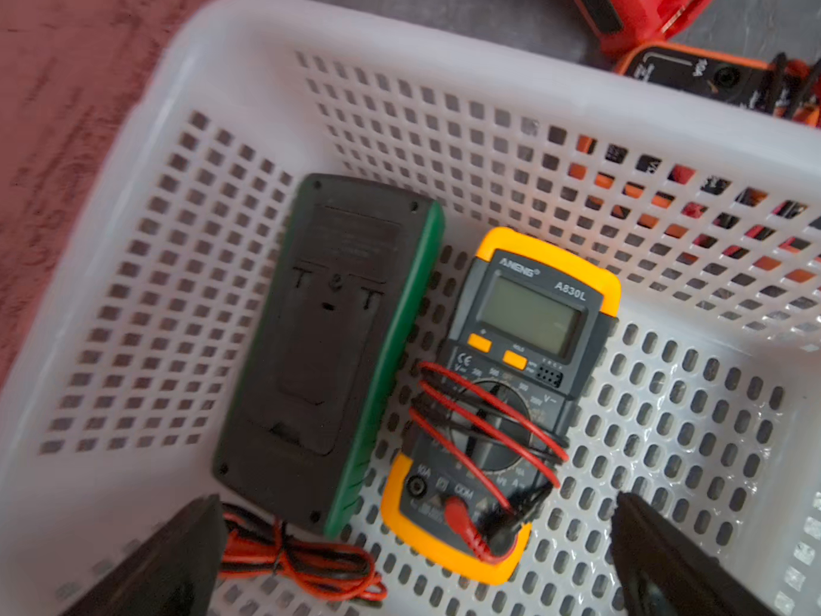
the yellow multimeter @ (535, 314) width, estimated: 6.1 cm.
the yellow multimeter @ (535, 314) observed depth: 18.5 cm.
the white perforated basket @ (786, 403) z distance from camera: 18.6 cm.
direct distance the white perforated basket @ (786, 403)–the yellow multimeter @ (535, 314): 12.3 cm.
